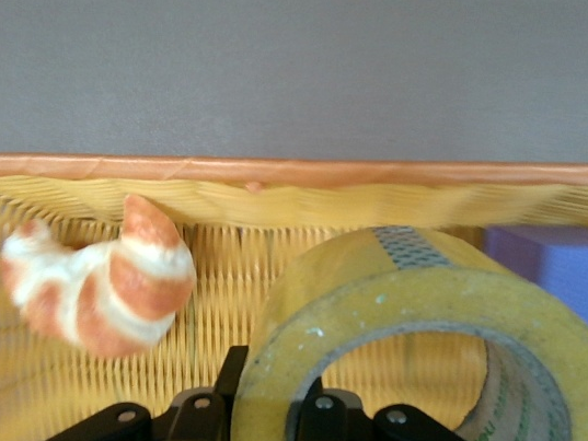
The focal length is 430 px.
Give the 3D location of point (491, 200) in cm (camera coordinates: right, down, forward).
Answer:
(10.1, -1.0, 21.5)

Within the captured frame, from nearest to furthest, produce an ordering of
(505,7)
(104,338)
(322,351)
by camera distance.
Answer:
(322,351) → (104,338) → (505,7)

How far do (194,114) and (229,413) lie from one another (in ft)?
0.597

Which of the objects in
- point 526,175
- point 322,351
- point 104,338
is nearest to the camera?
point 322,351

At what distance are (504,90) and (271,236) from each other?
16.6 cm

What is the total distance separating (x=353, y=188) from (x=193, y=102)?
0.114 m

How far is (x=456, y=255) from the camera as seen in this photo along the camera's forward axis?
0.118 meters

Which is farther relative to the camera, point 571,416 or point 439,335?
point 439,335

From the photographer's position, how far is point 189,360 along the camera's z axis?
0.268 meters

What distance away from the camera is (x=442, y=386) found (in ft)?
0.883

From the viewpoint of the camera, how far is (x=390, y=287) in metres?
0.108

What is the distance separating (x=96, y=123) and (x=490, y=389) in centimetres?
24.9

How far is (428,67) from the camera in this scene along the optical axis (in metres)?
0.251

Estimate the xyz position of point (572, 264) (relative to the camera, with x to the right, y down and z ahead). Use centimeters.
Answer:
(13.0, 2.0, 19.5)

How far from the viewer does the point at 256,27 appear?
0.249 meters

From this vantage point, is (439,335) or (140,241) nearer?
(140,241)

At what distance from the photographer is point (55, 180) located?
207 millimetres

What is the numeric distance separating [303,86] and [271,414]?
190 mm

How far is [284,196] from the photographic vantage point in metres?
0.217

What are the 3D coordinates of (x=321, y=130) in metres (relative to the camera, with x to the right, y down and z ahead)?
(0.016, -0.054, 0.256)

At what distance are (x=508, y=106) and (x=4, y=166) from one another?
0.274 m

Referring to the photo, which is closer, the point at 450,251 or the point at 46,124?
the point at 450,251

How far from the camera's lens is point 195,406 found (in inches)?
4.56
